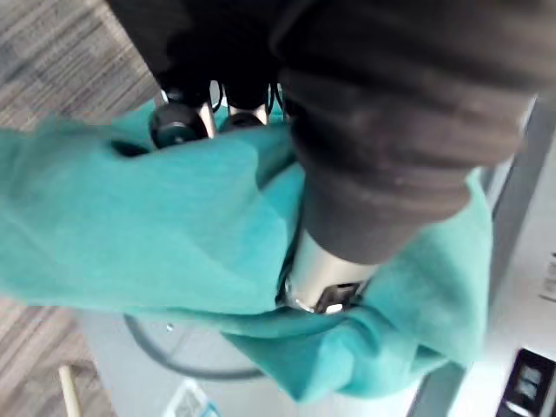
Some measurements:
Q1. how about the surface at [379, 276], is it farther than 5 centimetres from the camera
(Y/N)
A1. Y

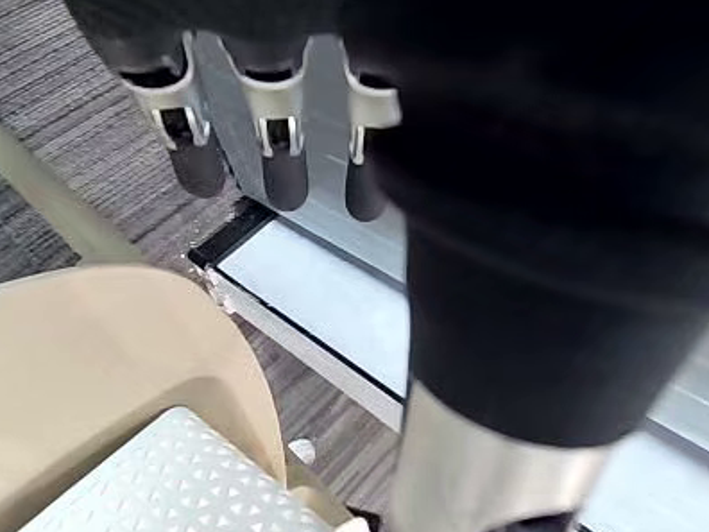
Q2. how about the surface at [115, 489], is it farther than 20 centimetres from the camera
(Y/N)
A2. Y

